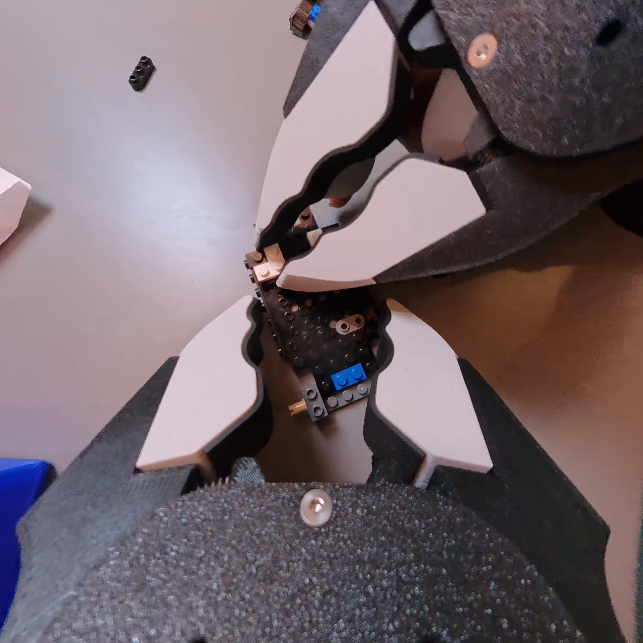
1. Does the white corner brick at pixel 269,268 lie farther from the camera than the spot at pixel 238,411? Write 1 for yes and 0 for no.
1
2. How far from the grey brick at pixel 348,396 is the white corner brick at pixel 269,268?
7 cm
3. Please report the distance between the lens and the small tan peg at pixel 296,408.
13 cm
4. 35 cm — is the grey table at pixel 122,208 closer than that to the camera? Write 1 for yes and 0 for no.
1
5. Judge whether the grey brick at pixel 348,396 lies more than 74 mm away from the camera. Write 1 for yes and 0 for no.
1
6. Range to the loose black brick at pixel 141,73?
17 cm
